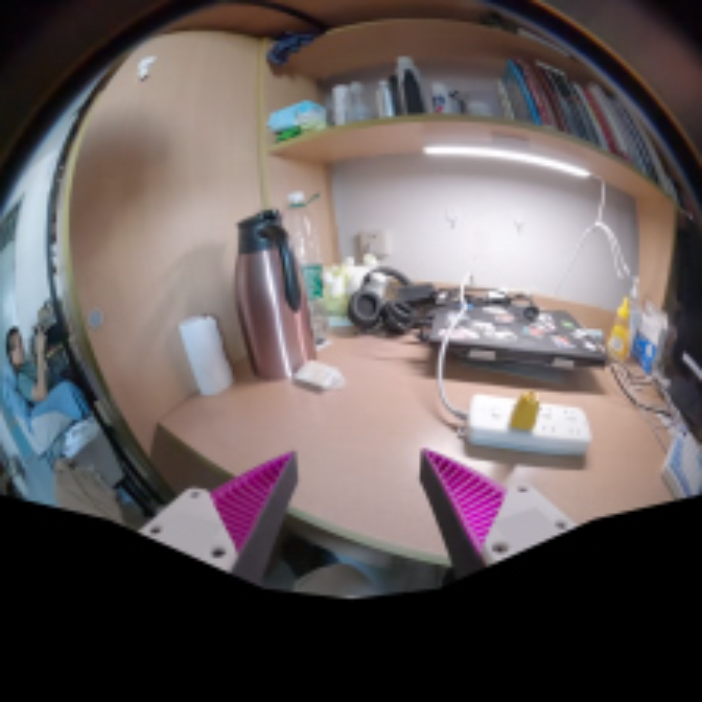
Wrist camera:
**Give the depth of the point at (524, 371) relative to the camera. I need it in inches. Answer in a sentence.**
The distance from the camera to the point at (524, 371) comes out to 16.5 inches.

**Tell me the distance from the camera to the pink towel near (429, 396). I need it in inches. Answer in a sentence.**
I can't answer that: there isn't a pink towel in the photo.

**Where in the image can you see a white cup?**
(208, 355)

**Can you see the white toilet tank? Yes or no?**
No.

